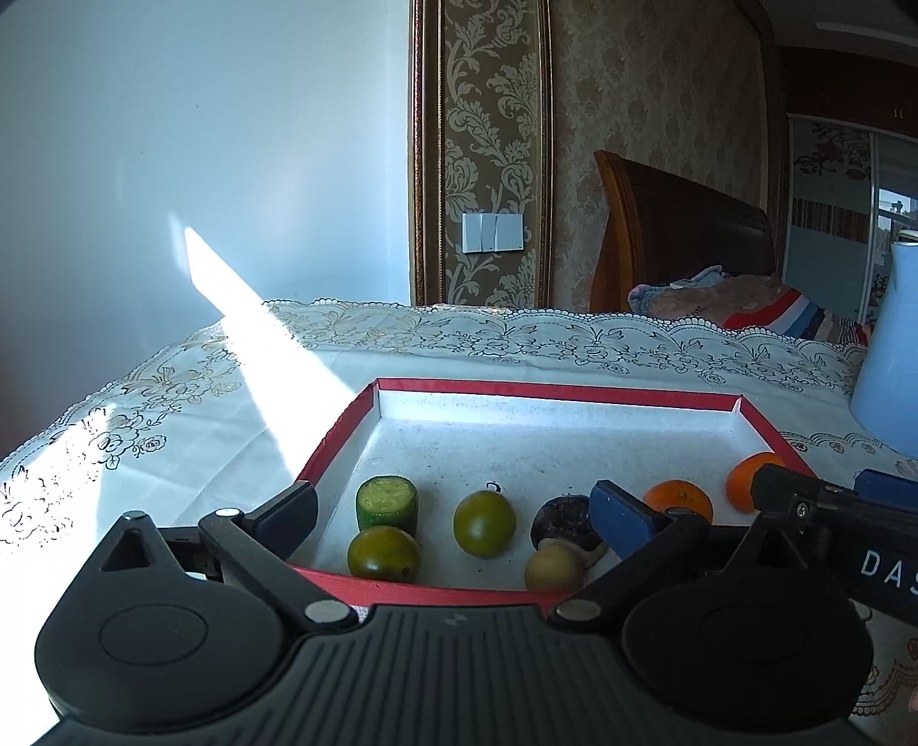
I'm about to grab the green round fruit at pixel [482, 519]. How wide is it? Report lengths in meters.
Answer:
Best guess: 0.031 m.
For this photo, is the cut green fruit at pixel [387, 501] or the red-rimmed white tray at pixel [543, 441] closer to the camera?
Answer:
Closer: the cut green fruit
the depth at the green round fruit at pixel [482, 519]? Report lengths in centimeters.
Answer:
Looks like 20.2 cm.
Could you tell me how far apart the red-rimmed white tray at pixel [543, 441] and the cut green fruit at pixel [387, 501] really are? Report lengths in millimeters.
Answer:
Around 142 mm, point to point.
